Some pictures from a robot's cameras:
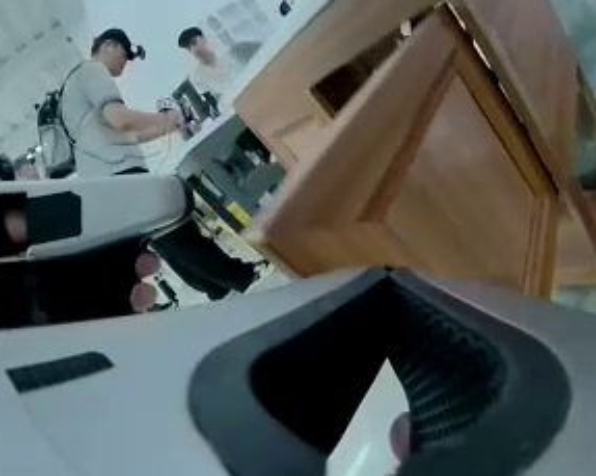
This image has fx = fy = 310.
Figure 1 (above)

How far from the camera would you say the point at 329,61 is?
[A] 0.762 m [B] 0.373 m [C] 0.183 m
B
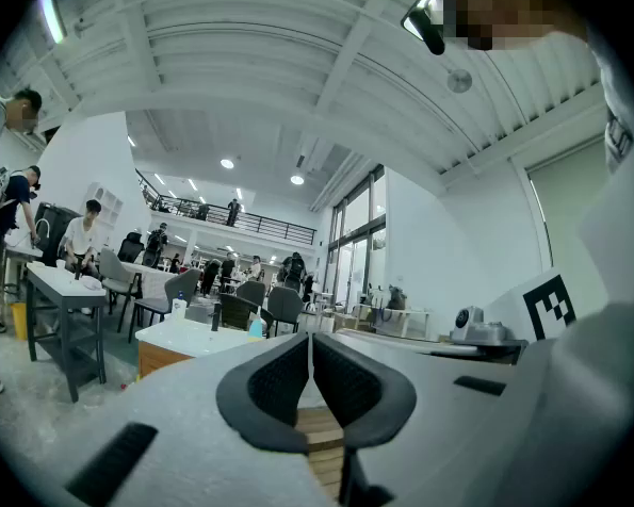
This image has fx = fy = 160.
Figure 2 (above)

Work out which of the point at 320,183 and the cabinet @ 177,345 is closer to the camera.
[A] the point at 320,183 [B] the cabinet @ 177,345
B
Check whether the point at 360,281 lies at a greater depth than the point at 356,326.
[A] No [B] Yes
B
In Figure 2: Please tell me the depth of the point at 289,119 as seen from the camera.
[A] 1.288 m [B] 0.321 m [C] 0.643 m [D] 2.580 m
A
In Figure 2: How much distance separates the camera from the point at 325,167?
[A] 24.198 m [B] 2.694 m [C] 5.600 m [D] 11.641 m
C
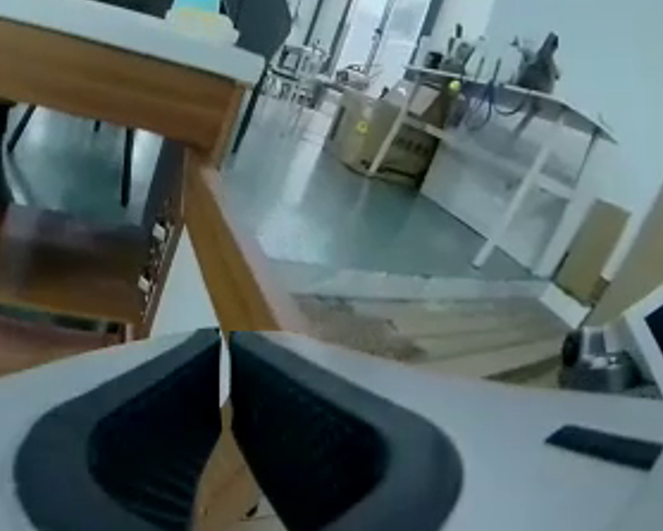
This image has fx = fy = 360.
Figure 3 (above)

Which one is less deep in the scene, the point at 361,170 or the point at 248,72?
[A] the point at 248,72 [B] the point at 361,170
A
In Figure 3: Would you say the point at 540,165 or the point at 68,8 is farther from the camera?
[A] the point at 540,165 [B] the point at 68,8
A
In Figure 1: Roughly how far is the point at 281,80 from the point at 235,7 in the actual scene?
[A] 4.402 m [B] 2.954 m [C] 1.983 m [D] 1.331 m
A
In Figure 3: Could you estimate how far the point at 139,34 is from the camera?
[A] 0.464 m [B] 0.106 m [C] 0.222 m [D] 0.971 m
C
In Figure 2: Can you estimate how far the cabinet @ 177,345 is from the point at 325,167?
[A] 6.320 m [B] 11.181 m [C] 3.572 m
A
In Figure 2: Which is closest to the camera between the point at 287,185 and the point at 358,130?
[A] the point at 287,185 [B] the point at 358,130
B
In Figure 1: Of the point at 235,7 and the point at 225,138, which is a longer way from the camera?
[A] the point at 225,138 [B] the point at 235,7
B
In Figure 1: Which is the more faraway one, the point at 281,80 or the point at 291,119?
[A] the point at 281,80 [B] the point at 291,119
B
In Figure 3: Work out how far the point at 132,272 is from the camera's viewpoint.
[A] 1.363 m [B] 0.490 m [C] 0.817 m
B
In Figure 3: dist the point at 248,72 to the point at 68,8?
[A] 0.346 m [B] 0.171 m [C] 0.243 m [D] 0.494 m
B
